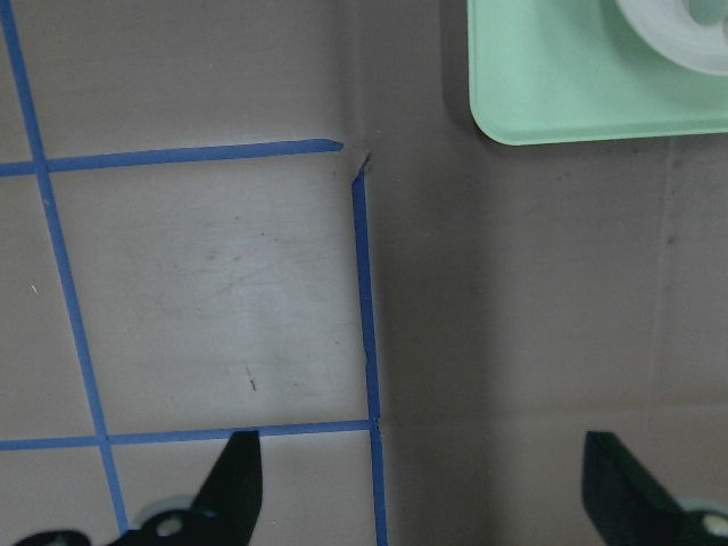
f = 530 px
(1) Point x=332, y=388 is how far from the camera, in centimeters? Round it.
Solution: Estimated at 46 centimeters.
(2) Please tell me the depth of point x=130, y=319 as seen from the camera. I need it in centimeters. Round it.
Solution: Maybe 44 centimeters.
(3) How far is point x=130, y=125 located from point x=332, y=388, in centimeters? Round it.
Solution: About 26 centimeters.
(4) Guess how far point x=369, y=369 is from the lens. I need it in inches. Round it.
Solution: That's 18 inches.
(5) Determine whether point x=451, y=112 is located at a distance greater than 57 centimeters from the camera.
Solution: Nope.
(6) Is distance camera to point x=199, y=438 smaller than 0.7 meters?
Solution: Yep.
